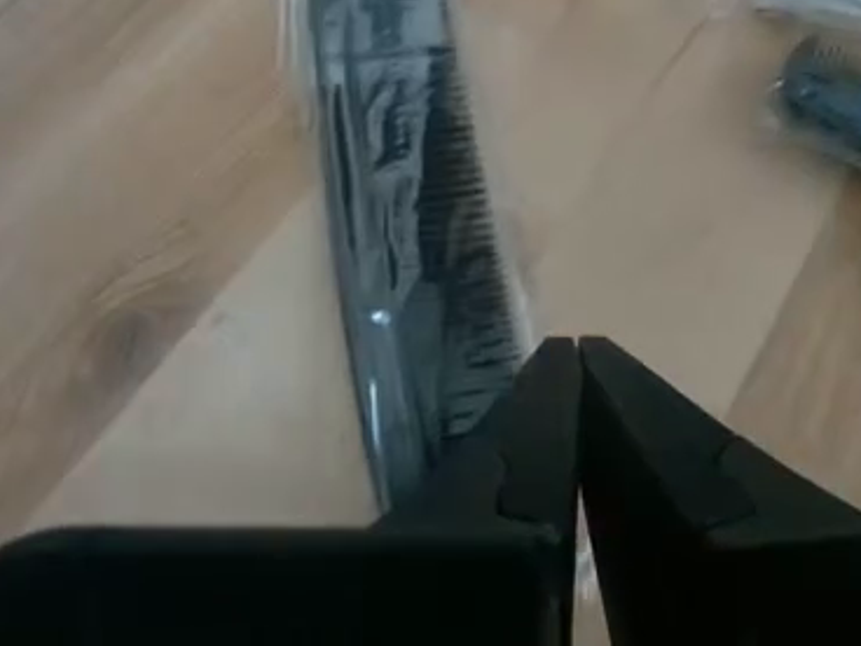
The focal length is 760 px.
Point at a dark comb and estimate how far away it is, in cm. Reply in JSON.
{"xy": [436, 328], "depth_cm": 13.5}
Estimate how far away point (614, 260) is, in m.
0.144
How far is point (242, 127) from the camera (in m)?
0.148
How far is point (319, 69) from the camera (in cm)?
15.3
